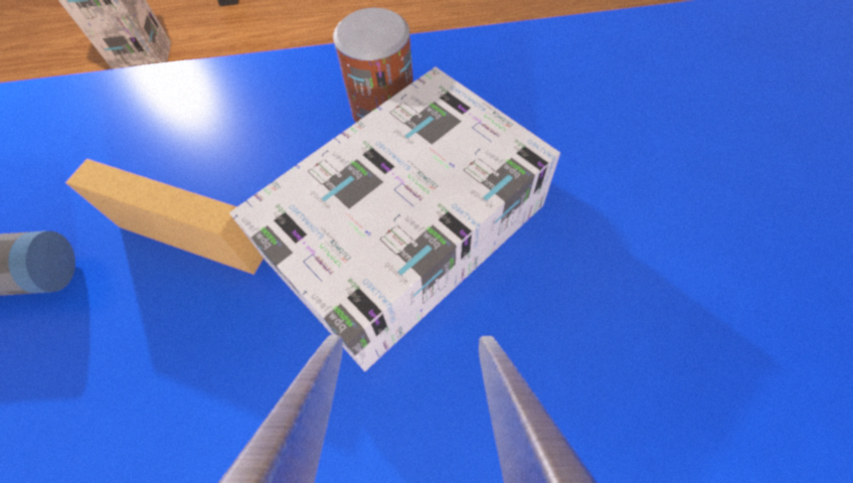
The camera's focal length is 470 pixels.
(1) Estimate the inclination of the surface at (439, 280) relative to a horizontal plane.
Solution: Roughly 90°
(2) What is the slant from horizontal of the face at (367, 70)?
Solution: Roughly 90°
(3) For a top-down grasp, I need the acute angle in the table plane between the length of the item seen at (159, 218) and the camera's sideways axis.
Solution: Roughly 20°
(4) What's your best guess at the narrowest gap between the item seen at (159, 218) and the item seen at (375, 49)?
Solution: Roughly 0.172 meters
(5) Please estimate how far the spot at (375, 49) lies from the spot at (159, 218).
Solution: Roughly 0.245 meters
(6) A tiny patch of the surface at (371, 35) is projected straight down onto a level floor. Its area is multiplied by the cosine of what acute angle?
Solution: Roughly 0°
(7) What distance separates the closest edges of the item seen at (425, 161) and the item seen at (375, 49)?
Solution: Roughly 0.023 meters
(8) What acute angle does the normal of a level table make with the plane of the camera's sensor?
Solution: Roughly 61°
